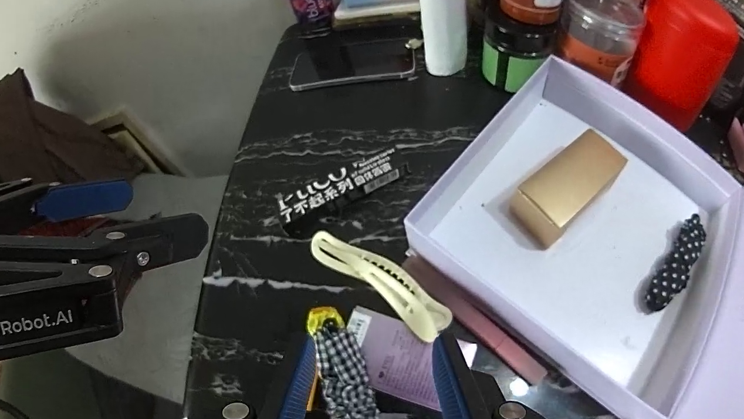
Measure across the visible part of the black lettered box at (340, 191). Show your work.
Physical size ≈ 10.4 cm
Opposite edges: (282, 222), (394, 164)
Size in pixels = sqrt((394 - 282)^2 + (222 - 164)^2) = 126 px
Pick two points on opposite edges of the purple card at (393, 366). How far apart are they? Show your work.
Physical size ≈ 4.7 cm
Opposite edges: (384, 393), (407, 329)
Size in pixels = sqrt((407 - 384)^2 + (393 - 329)^2) = 68 px
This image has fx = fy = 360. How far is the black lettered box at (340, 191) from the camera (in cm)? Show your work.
Distance = focal length * physical size / size in pixels = 360 * 10.4 / 126 = 29.7 cm
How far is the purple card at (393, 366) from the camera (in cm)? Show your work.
Distance = focal length * physical size / size in pixels = 360 * 4.7 / 68 = 24.9 cm
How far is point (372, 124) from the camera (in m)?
0.340
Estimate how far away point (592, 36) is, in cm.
23.8
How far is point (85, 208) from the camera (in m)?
0.146
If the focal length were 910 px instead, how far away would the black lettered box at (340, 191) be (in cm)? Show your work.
Distance = focal length * physical size / size in pixels = 910 * 10.4 / 126 = 75.1 cm
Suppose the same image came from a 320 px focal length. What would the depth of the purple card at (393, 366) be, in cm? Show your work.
Distance = focal length * physical size / size in pixels = 320 * 4.7 / 68 = 22.1 cm
